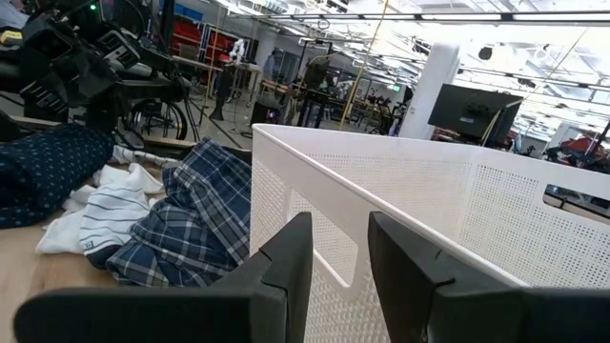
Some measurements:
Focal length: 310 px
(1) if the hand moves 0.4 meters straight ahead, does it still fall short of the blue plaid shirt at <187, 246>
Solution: No
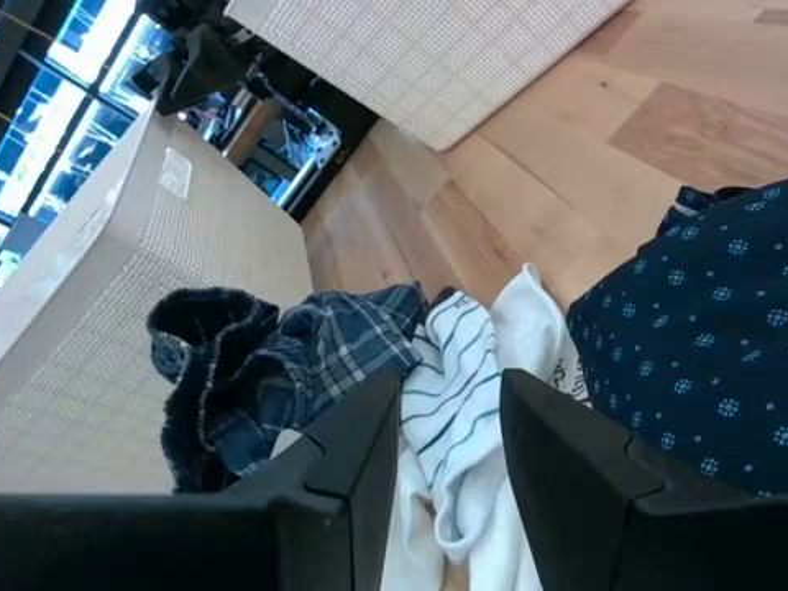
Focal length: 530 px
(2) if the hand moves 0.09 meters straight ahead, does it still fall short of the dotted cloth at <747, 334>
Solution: No
